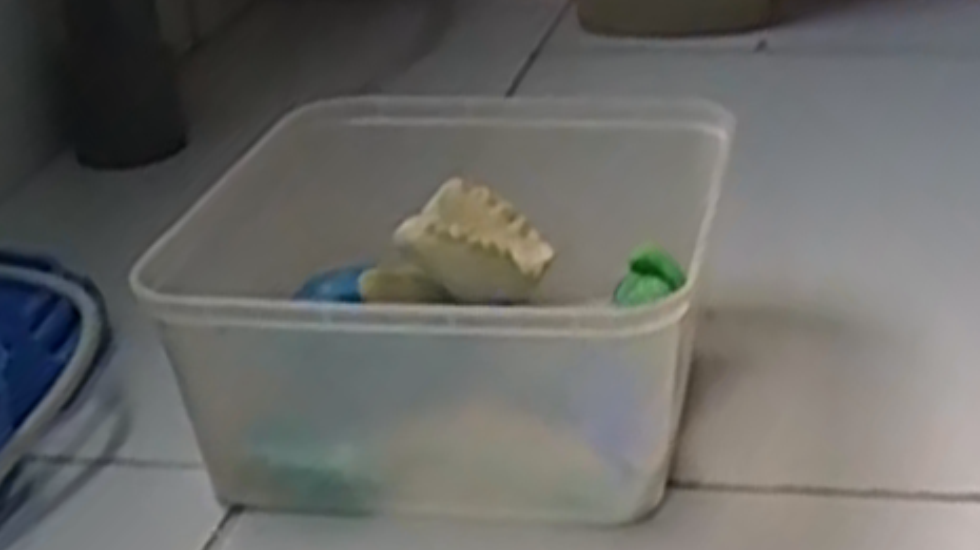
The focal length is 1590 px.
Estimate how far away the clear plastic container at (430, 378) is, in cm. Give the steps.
Endpoints: (130, 288), (700, 288)
Actual span: about 18.4 cm
Span in the image = 700 - 130 = 570 px
Distance from the camera = focal length * actual span / span in the image = 1590 * 18.4 / 570 = 51.3 cm
